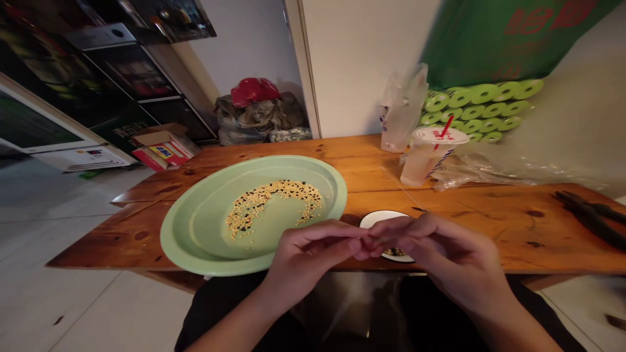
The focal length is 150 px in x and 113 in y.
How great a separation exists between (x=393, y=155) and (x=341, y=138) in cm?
25.9

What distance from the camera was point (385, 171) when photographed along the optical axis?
47.5 cm

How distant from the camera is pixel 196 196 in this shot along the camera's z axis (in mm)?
343

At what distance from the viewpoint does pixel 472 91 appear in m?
0.395

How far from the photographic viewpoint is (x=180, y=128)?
150.0 centimetres

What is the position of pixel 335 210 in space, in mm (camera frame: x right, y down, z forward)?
(30, 72, 257)

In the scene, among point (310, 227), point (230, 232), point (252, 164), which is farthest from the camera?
point (252, 164)

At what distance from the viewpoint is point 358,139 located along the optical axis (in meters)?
0.669

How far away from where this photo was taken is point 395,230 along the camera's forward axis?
15.1 cm

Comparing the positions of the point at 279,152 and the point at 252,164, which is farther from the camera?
the point at 279,152

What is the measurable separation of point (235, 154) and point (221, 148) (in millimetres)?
154

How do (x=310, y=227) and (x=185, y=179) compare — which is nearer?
(x=310, y=227)

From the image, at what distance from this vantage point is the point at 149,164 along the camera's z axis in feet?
4.930

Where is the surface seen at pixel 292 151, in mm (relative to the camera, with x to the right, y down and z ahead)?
(-108, -151, 658)

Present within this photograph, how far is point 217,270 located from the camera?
0.209m

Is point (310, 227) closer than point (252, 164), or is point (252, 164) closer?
point (310, 227)

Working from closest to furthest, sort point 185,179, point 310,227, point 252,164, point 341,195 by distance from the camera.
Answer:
point 310,227, point 341,195, point 252,164, point 185,179

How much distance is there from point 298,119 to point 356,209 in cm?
121.5

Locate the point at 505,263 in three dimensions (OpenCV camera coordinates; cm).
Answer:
(30.6, 18.4, 25.0)

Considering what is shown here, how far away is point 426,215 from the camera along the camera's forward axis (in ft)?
0.448

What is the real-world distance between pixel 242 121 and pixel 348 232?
4.644 feet

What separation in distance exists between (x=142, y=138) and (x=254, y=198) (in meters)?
1.630

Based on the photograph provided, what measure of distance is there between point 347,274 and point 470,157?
646 millimetres
